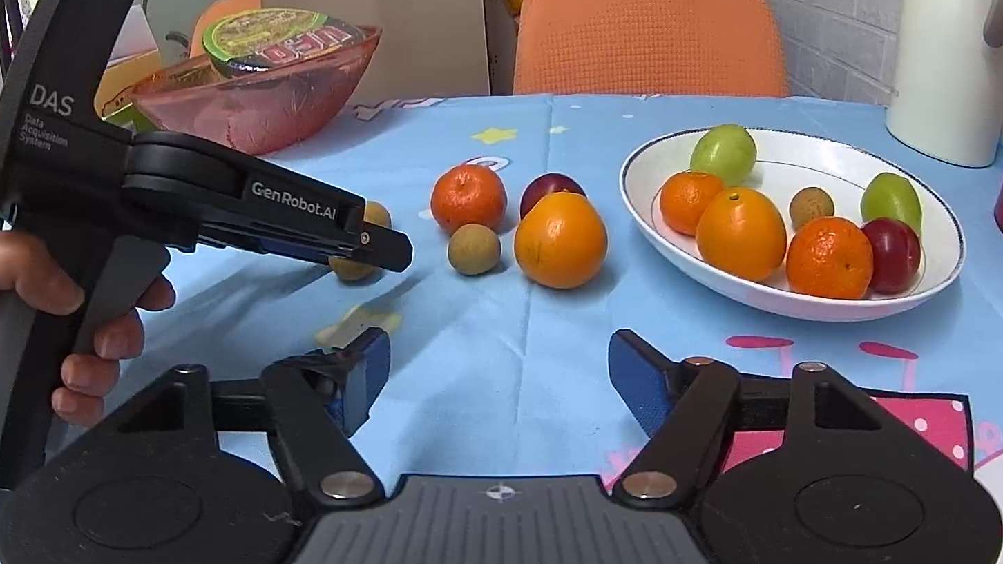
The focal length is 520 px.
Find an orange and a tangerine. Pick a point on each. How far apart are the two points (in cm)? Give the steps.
Orange: pixel (740, 232), depth ≈ 20.1 cm
Tangerine: pixel (559, 245), depth ≈ 21.9 cm
Difference across the image ≈ 7.6 cm
Depth difference = 21.9 − 20.1 = 1.8 cm
Distance = √(difference across the image² + depth difference²) = √(7.6² + 1.8²) = 7.8 cm
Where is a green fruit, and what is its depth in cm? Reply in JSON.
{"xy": [724, 152], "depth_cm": 28.5}
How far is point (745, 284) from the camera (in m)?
0.179
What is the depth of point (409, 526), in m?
0.049
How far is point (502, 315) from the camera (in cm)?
22.7
